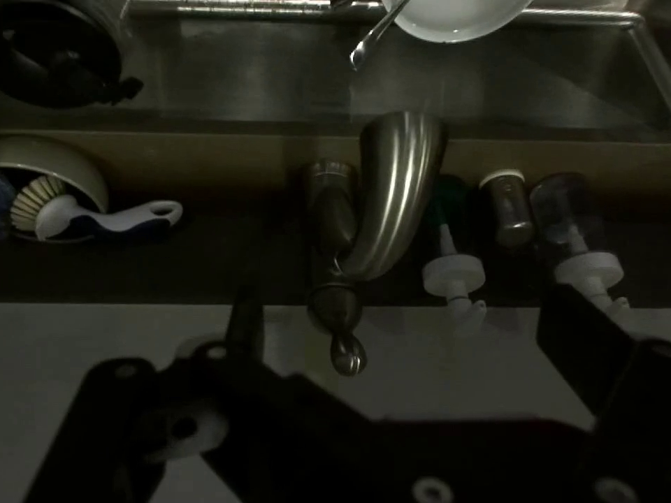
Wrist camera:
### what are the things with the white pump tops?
pump bottles

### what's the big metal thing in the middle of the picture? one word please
faucet

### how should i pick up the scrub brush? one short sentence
grab it by the handle, away from the bristles.

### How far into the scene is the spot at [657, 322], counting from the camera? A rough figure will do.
It's 60 cm away.

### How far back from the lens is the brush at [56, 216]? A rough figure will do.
Maybe 47 cm.

